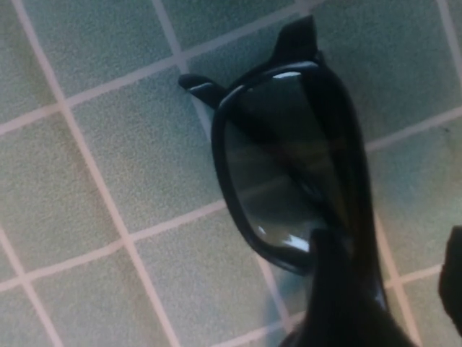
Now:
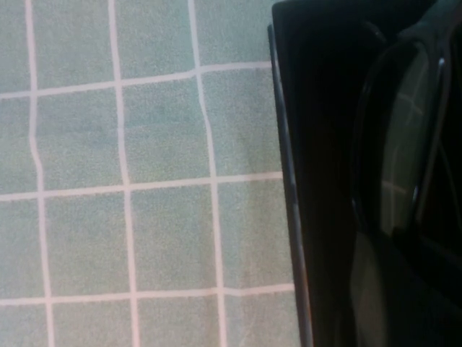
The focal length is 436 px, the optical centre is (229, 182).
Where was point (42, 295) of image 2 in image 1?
out of view
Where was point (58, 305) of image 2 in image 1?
out of view
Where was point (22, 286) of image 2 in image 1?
out of view
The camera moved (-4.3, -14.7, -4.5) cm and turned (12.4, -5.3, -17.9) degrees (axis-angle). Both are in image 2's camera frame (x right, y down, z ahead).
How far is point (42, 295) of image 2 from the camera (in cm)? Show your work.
In image 1: out of view, so can't triangulate
Depth ≈ 20.4 cm
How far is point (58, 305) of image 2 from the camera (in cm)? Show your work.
In image 1: out of view, so can't triangulate
Depth ≈ 20.3 cm
